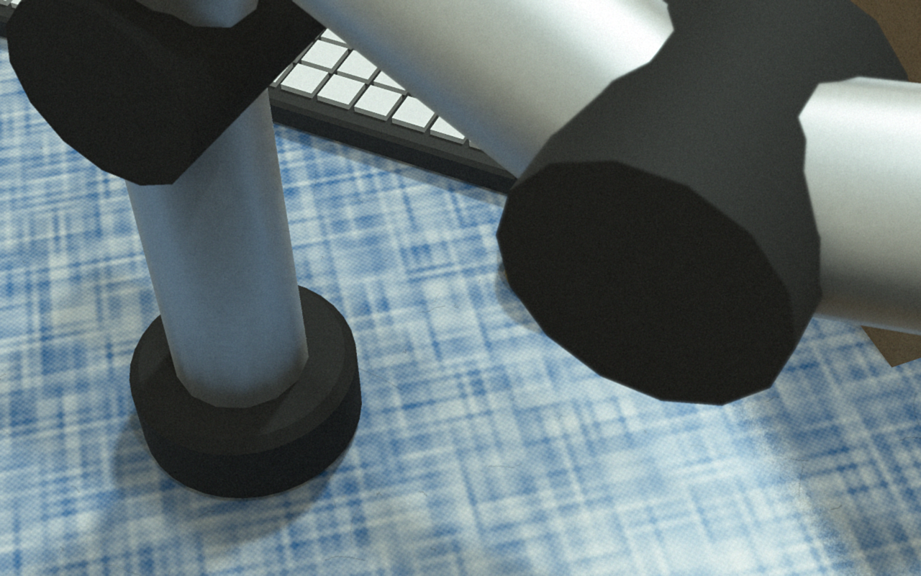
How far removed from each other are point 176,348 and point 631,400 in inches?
6.88

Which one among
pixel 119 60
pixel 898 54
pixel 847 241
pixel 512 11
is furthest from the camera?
pixel 898 54

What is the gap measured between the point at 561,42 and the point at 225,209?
18.1 cm

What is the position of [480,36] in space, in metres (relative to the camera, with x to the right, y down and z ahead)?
(0.004, -0.052, 0.297)

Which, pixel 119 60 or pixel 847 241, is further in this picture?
pixel 119 60

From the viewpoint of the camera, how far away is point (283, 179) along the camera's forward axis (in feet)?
2.113

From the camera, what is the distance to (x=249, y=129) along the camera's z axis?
16.97 inches

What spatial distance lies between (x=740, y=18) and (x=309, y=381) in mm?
273

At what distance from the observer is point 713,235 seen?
10.34 inches

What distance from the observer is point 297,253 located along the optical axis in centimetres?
61.4

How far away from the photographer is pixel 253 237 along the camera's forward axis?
18.09 inches

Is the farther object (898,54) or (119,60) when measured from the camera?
(898,54)

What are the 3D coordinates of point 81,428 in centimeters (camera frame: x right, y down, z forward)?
(-14.5, 5.4, 55.4)

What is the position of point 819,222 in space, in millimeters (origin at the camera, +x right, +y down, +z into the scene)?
(67, -12, 271)

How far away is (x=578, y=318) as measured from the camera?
29.9 cm

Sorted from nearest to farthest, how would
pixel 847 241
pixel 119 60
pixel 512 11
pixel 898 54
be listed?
pixel 847 241 < pixel 512 11 < pixel 119 60 < pixel 898 54

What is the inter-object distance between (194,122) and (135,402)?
16.5 centimetres

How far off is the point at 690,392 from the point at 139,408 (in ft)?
0.909

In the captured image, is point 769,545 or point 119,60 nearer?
point 119,60

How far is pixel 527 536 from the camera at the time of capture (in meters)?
0.518

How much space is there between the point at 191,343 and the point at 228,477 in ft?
0.181

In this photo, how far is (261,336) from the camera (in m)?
0.492

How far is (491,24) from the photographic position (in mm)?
296
